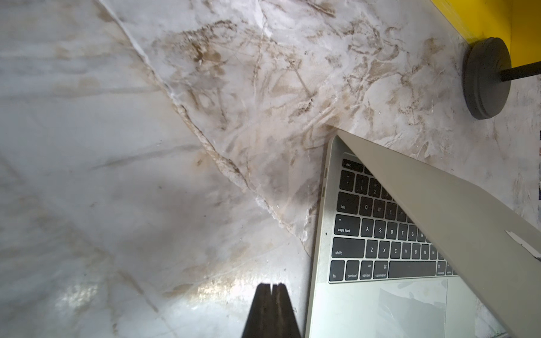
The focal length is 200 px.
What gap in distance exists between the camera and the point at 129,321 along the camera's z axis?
0.111 m

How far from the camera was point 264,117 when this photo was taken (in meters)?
0.155

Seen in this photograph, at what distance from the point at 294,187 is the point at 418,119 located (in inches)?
7.75

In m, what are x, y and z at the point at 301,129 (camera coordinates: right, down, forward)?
(0.026, -0.030, 0.170)

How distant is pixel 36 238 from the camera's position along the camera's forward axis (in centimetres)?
9.7

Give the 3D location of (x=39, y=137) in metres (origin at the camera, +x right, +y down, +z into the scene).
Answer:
(-0.112, -0.014, 0.101)

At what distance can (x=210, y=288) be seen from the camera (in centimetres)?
13.1

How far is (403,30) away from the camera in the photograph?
0.242 metres

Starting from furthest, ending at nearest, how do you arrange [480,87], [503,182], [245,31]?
[503,182] → [480,87] → [245,31]

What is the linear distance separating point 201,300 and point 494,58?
18.49 inches

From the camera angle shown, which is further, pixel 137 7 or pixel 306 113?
pixel 306 113

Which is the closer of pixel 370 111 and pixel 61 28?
pixel 61 28

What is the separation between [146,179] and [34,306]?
7.3 centimetres

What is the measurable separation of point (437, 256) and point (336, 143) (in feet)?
0.700

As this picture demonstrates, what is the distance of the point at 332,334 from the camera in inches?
6.80

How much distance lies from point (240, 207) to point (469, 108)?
37.9cm

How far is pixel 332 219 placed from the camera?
0.176m

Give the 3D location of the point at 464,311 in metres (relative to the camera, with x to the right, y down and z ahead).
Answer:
(0.281, 0.193, 0.278)

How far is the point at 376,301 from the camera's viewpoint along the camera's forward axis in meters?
0.200

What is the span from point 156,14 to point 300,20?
110mm

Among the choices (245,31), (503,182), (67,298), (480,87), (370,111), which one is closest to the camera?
(67,298)

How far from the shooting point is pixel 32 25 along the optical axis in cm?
10.3

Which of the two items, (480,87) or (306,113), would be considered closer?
(306,113)
